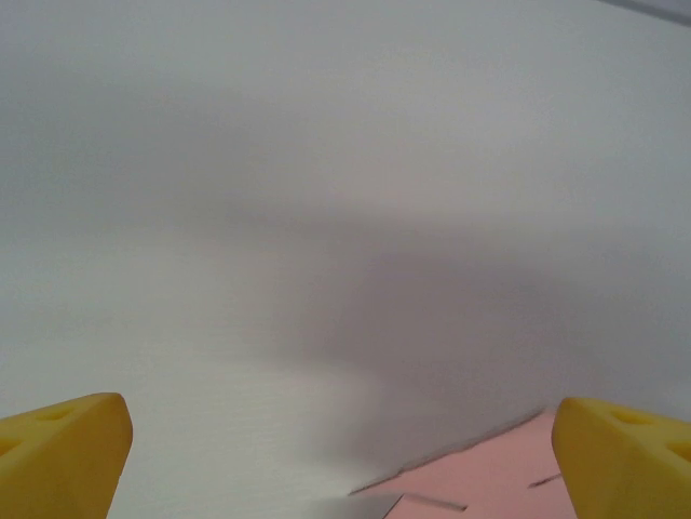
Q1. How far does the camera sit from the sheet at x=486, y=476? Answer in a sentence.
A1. From the viewpoint of this photo, the sheet at x=486, y=476 is 300 millimetres away.

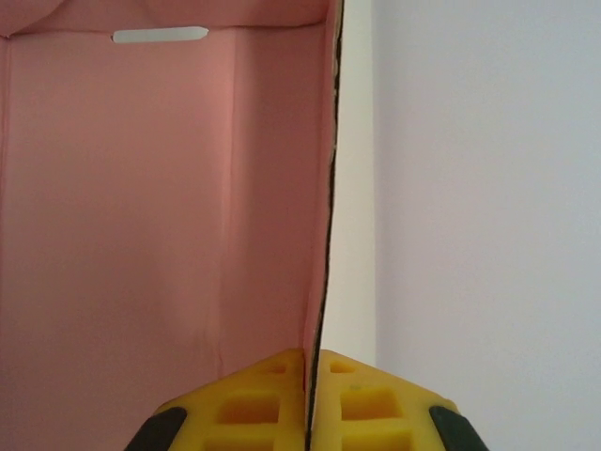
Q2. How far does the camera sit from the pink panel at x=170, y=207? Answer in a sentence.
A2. From the viewpoint of this photo, the pink panel at x=170, y=207 is 168 millimetres away.

